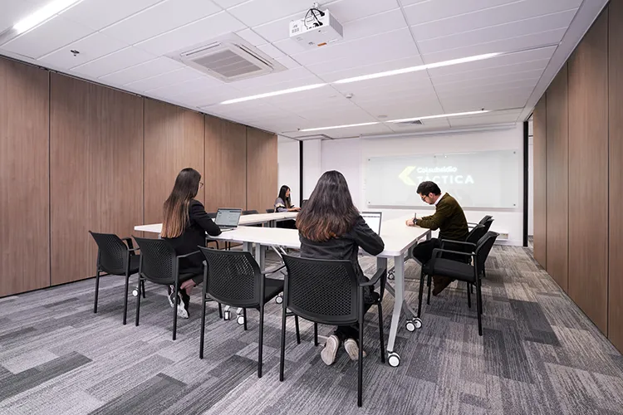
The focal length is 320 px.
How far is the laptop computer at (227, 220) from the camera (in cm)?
360.2
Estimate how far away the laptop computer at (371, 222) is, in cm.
281.4
